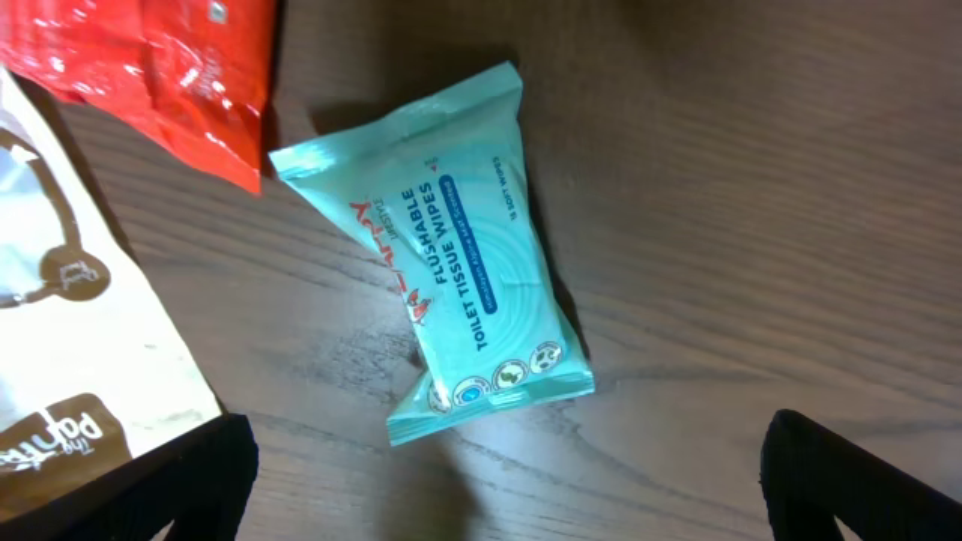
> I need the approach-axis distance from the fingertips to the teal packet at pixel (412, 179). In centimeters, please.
~8.0 cm
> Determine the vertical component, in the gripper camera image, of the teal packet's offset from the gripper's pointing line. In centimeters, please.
up by 3.1 cm
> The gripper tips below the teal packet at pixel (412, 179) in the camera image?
yes
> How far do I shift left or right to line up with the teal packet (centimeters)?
left by 2.2 cm
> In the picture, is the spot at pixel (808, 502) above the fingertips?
no
